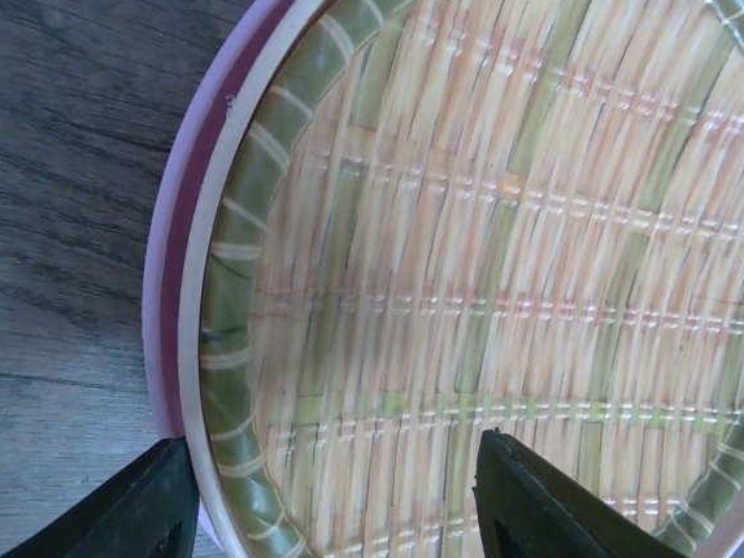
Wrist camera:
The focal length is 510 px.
**From the camera, how far is the grid plate seen at x=471, y=251? Give it in cm. Roughly is fine.**
About 13 centimeters.

**To line the hand up with the grid plate seen at x=471, y=251, how far left or right, and how far up or down? Give it in cm. Roughly is fine.**
Right by 4 centimeters, then up by 2 centimeters.

